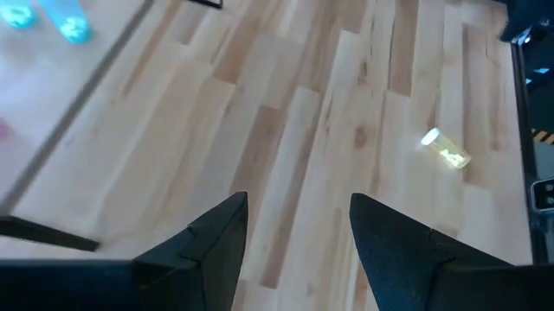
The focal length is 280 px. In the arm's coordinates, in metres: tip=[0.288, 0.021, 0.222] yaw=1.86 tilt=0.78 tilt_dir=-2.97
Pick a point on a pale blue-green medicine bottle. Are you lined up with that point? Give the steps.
Pale blue-green medicine bottle: pixel (74, 26)
Going straight down, the gripper lands at: (264, 257)
Gap right in the image ≈ -0.168 m
Gap up in the image ≈ 0.161 m
Image right, in the arm's axes = (cos(yaw), sin(yaw)) = (cos(1.86), sin(1.86)) = (-0.285, 0.958)
Image up, in the arm's axes = (-sin(yaw), cos(yaw)) = (-0.958, -0.285)
Move = gap right * image right + gap up * image up = -0.168 * (-0.285, 0.958) + 0.161 * (-0.958, -0.285) = (-0.106, -0.207) m
New position = tip + move = (0.288, 0.021) + (-0.106, -0.207) = (0.182, -0.186) m
Length of the move = sqrt((-0.106)^2 + (-0.207)^2) = 0.233 m
Lined up (within 0.02 m)? 0.233 >= 0.02, so no
